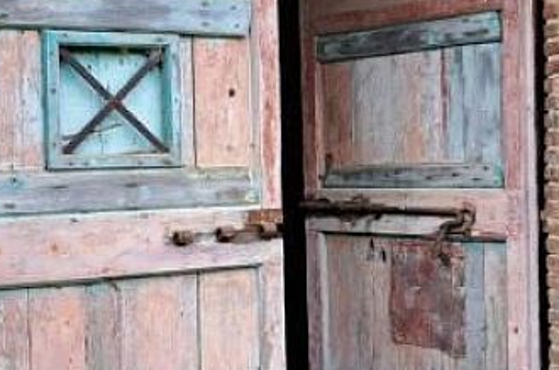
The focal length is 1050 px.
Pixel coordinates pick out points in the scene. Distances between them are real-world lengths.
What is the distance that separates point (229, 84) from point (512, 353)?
1488 mm

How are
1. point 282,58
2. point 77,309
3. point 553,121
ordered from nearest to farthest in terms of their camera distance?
point 77,309 < point 553,121 < point 282,58

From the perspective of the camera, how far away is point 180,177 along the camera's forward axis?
10.2ft

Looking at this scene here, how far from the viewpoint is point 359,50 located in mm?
4172

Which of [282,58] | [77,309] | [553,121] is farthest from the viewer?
[282,58]

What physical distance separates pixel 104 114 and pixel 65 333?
2.08ft

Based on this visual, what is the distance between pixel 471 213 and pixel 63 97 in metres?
1.63

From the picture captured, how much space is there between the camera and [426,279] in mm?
4041

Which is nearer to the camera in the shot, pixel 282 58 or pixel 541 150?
pixel 541 150

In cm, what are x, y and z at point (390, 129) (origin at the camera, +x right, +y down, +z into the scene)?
(43, -22, 410)

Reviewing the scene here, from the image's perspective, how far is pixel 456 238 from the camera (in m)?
3.92

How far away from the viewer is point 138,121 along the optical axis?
10.0ft

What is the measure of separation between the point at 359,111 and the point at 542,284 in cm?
99

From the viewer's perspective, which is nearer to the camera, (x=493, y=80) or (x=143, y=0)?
(x=143, y=0)

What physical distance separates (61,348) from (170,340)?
33cm

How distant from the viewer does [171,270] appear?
3099 mm

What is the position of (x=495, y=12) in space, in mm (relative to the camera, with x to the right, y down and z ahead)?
(776, -618, 3774)

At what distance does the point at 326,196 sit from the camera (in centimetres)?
432

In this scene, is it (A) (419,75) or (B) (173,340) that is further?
(A) (419,75)

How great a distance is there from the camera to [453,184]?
391cm

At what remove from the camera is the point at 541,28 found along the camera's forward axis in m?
3.77

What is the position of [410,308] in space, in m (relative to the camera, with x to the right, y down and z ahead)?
(0.51, 0.48, 4.09)

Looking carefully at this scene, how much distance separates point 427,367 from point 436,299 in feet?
0.88
